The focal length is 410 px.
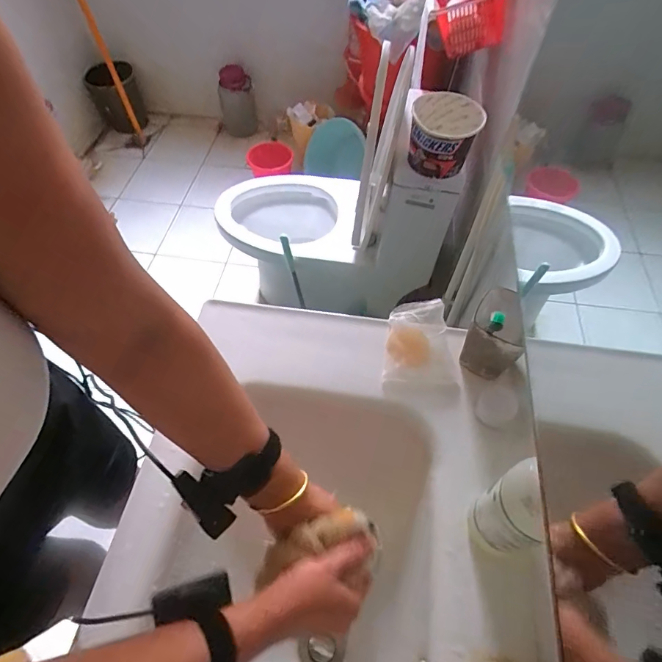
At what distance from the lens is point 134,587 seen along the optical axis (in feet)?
1.461

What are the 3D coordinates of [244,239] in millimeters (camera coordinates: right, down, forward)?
(-254, -269, 1223)

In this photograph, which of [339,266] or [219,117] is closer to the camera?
[339,266]

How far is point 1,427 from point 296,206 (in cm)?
123.7

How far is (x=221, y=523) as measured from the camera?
0.400 metres

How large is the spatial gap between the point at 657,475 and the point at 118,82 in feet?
7.451

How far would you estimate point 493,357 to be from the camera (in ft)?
1.648

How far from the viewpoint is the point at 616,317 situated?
1724 millimetres

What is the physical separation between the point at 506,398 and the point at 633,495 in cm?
15.1

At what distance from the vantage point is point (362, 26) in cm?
126.3

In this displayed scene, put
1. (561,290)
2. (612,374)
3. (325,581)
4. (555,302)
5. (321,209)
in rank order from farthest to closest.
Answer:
(555,302)
(321,209)
(561,290)
(612,374)
(325,581)

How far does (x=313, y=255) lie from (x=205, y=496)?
0.894 metres

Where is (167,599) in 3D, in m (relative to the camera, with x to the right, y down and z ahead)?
(-0.149, 0.245, 0.377)

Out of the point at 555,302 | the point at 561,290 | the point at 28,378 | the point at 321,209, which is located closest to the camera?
the point at 28,378

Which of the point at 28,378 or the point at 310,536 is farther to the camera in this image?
the point at 310,536

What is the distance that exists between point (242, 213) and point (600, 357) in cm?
117.6

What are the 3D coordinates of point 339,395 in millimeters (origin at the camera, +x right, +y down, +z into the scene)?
(11, 83, 534)

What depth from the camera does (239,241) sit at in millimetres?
1230

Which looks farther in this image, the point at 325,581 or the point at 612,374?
the point at 612,374

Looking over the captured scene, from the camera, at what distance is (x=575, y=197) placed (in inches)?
97.05

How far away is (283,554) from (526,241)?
4.297 feet

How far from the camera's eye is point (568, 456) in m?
0.463

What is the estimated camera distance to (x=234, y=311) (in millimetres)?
597
